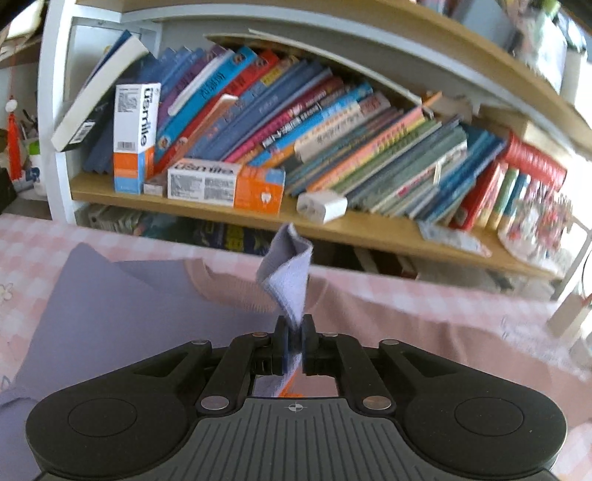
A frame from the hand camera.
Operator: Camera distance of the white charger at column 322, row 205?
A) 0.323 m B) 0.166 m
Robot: A)
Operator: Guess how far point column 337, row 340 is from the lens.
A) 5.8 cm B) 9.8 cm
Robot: B)
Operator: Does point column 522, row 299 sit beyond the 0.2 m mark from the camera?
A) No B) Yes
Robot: B)
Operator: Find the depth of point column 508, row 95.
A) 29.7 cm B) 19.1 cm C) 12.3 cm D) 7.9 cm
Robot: A)
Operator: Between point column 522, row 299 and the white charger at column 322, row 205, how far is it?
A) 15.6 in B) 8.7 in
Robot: A)
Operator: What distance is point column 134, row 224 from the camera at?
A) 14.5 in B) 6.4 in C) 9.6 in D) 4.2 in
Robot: A)
